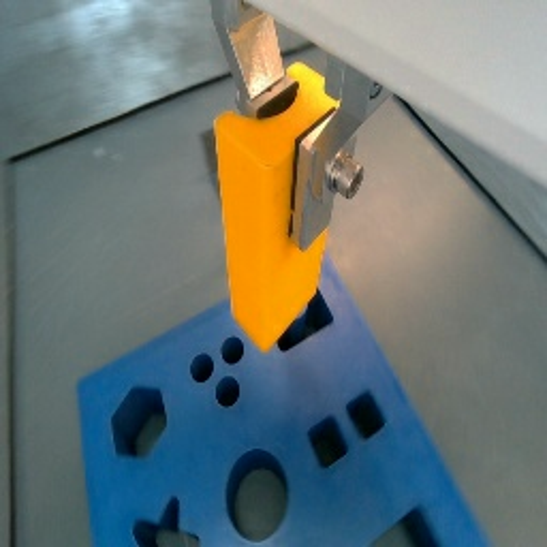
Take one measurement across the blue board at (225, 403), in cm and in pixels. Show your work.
Actual size ~ 25.2 cm
Edge pixels: (80, 403), (409, 403)
Size in pixels = 409 - 80 = 329 px
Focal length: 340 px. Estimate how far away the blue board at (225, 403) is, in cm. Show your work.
Depth = focal length * actual size / size in pixels = 340 * 25.2 / 329 = 26.0 cm
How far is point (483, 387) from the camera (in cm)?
30.2
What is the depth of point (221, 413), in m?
0.251
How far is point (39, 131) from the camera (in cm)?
46.8
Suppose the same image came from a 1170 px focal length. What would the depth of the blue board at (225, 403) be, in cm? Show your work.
Depth = focal length * actual size / size in pixels = 1170 * 25.2 / 329 = 89.6 cm
